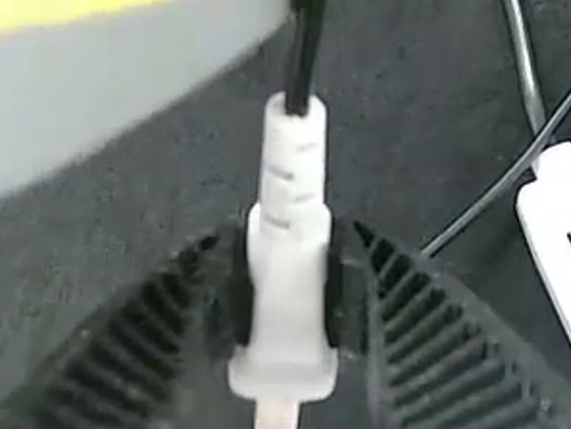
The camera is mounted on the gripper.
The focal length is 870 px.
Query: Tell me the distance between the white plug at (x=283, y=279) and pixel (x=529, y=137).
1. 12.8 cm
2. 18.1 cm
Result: 1
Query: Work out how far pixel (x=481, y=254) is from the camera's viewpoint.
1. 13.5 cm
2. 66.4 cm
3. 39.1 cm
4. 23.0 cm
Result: 4
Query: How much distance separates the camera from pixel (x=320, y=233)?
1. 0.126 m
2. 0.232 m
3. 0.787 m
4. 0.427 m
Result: 1
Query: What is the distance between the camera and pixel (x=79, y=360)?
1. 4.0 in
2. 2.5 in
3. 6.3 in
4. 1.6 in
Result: 1
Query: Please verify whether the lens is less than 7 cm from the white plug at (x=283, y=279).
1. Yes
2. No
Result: 2
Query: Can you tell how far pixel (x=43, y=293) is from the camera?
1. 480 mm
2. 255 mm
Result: 2
